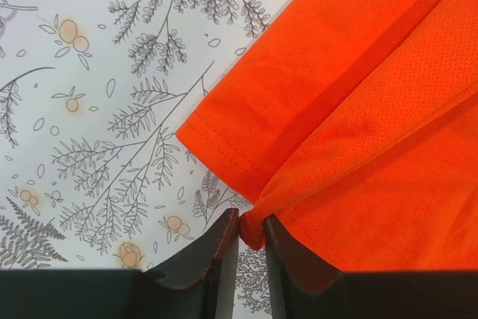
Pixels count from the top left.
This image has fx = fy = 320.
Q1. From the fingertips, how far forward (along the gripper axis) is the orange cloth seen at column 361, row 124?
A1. about 3.1 centimeters

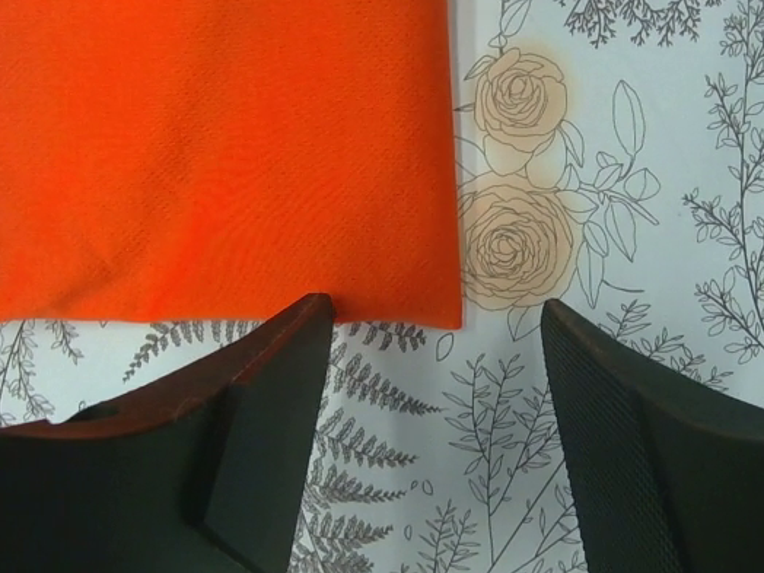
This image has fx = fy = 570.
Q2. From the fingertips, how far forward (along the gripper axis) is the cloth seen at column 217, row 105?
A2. about 4.9 centimeters

